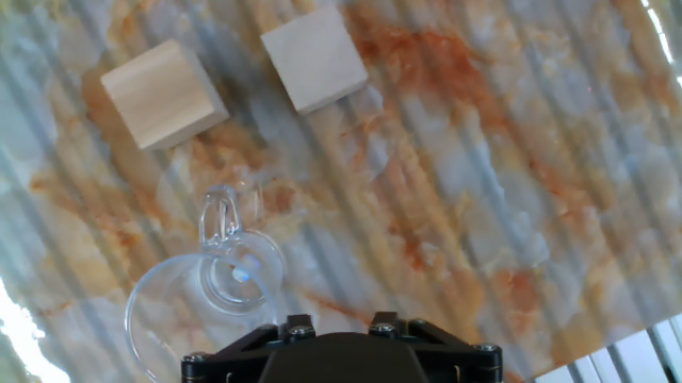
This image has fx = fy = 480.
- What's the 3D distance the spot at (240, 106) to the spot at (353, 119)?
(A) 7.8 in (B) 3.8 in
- B
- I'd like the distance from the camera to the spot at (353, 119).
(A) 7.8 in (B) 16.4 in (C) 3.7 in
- B
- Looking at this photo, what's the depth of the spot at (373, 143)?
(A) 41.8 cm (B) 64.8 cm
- A
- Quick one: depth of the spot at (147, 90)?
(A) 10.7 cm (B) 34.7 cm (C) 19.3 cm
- B
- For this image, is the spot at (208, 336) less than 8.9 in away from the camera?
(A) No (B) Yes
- A
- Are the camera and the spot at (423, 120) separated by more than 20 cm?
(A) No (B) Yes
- B
